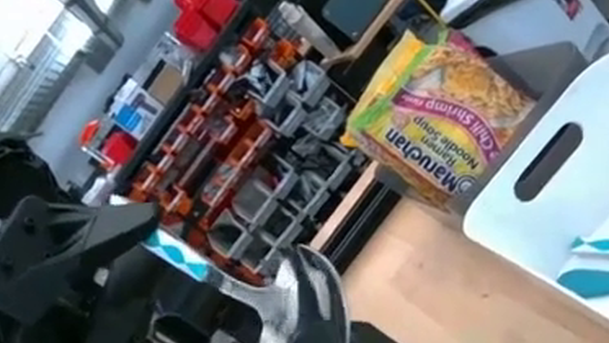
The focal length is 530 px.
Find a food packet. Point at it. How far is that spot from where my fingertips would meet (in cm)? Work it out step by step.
Where the fingertips would meet: at (338, 341), depth ≈ 10.9 cm
Food packet: at (438, 111), depth ≈ 46.3 cm
Forward = object depth - fingertip depth = 46.3 - 10.9 = 35.4 cm
Right of the fingertips ≈ 12.2 cm
Down from the fingertips ≈ -14.1 cm
Distance = √(forward² + right² + down²) = √(35.4² + 12.2² + (-14.1)²) = 40.0 cm
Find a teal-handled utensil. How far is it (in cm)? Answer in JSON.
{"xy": [590, 283], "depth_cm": 31.8}
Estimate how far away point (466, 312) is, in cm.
41.4
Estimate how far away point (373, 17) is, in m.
2.09
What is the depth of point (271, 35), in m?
2.19
